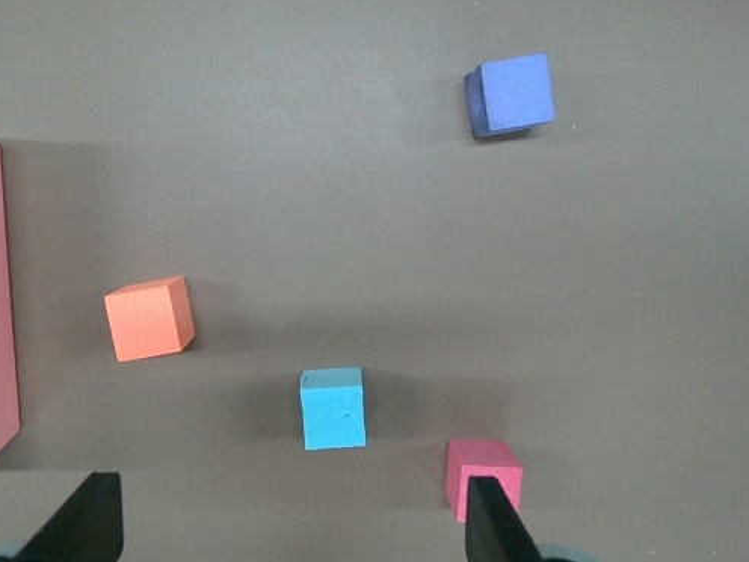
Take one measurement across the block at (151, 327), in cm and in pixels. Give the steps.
Real span ≈ 6.8 cm
Opposite edges: (143, 282), (157, 355)
Span in the image = √((157 - 143)² + (355 - 282)²) = 74 px
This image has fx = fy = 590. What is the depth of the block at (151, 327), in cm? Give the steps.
Distance from the camera = focal length · real span / span in the image = 590 · 6.8 / 74 = 54.2 cm
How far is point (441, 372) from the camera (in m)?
0.601
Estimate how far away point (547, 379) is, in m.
0.603
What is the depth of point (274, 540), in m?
0.623
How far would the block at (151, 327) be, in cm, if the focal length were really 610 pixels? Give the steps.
Distance from the camera = focal length · real span / span in the image = 610 · 6.8 / 74 = 56.1 cm
